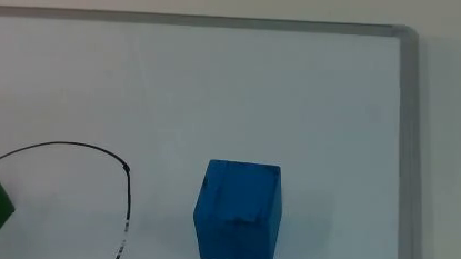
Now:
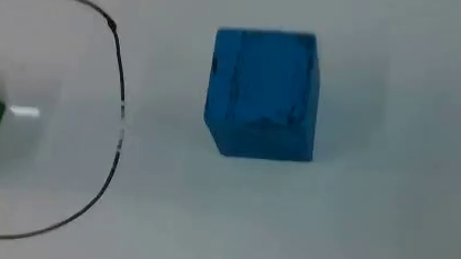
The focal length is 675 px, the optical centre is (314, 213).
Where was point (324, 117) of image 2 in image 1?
[285, 237]
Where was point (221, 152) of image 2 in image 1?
[202, 258]
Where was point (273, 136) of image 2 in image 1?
[244, 237]
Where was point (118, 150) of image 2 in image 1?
[118, 254]
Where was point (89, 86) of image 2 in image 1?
[101, 208]
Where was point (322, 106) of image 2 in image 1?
[284, 230]
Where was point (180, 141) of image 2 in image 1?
[168, 249]
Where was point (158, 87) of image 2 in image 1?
[156, 211]
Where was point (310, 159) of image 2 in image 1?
out of view
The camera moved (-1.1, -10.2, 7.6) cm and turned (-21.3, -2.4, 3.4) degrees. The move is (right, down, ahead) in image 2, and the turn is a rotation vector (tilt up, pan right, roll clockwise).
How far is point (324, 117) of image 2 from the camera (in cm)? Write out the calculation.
Match in image 1: (285, 237)
Lens distortion: small
Without the rotation = (285, 237) rotated by (21.3, 2.4, -3.4) degrees = (306, -22)
Disparity in y = -22 - 117 = -139 px
Pixels from centre = -22 - 213 = -235 px
Depth = (focal length * move down - pixels from centre * move ahead) / disparity = (675 * (-10.2) - (-235) * 7.6) / (-139) = (-6885 - (-1786)) / (-139) = -5099 / (-139) = 36.7 cm
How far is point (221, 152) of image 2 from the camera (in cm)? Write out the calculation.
Match in image 1: (202, 258)
Lens distortion: small
Without the rotation = (202, 258) rotated by (21.3, 2.4, -3.4) degrees = (222, 7)
Disparity in y = 7 - 152 = -145 px
Pixels from centre = 7 - 213 = -206 px
Depth = (focal length * move down - pixels from centre * move ahead) / disparity = (675 * (-10.2) - (-206) * 7.6) / (-145) = (-6885 - (-1565.6)) / (-145) = -5319.4 / (-145) = 36.7 cm
